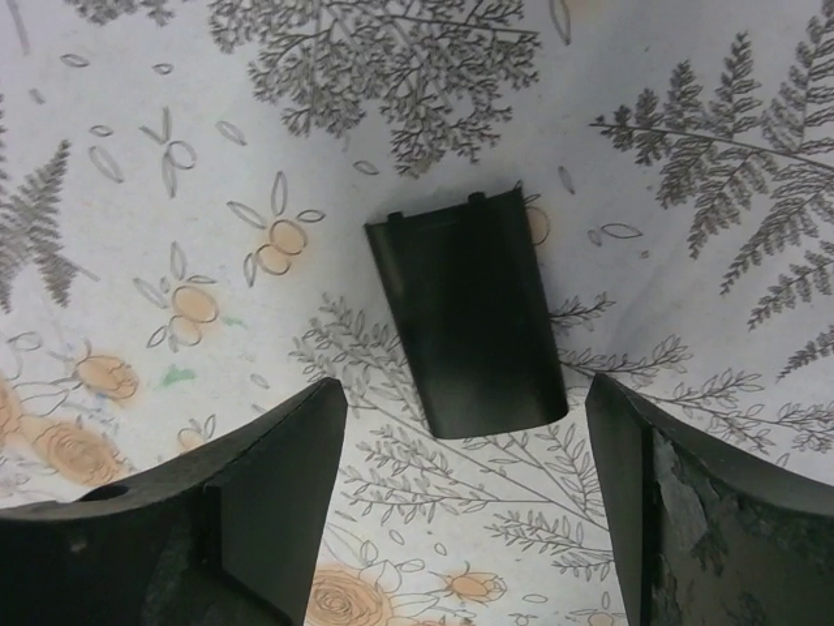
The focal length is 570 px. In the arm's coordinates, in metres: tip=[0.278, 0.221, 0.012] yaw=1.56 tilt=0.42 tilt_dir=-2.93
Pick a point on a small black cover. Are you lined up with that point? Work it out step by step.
Small black cover: at (456, 264)
Going straight down, the gripper lands at: (465, 384)
Offset right in the picture ≈ -0.002 m
Offset up in the picture ≈ 0.034 m
Picture right, in the arm's axes = (cos(yaw), sin(yaw)) = (cos(1.56), sin(1.56)) = (0.011, 1.000)
Picture up, in the arm's axes = (-sin(yaw), cos(yaw)) = (-1.000, 0.011)
Move = offset right × picture right + offset up × picture up = -0.002 × (0.011, 1.000) + 0.034 × (-1.000, 0.011) = (-0.034, -0.002) m
New position = tip + move = (0.278, 0.221) + (-0.034, -0.002) = (0.244, 0.219) m
Length of the move = √((-0.034)² + (-0.002)²) = 0.034 m
Lined up (within 0.02 m)? 0.034 ≥ 0.02, so no
